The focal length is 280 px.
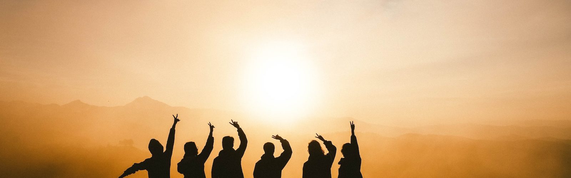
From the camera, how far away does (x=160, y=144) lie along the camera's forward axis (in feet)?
22.0

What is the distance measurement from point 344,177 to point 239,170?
103 inches

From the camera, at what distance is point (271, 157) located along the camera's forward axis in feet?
22.2

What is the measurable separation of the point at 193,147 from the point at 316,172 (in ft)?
10.00

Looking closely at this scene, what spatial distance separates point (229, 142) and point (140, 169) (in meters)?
2.49

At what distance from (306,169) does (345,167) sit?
100 cm

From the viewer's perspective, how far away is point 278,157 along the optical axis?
669 centimetres

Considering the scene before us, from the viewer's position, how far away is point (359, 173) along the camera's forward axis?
7.04 meters

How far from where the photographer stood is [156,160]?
6750 millimetres

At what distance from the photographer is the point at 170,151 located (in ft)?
22.3

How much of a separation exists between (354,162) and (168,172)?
180 inches

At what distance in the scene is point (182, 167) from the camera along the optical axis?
6469mm

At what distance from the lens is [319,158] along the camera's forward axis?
681 centimetres

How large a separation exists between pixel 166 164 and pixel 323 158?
12.5 ft

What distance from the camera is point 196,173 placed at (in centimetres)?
662

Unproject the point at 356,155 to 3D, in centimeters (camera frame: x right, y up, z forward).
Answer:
(178, -167, 700)

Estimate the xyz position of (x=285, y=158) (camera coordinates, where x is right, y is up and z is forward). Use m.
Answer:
(0.00, -1.67, 6.71)

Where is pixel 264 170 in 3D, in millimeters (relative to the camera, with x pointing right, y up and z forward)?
(-499, -1990, 6785)
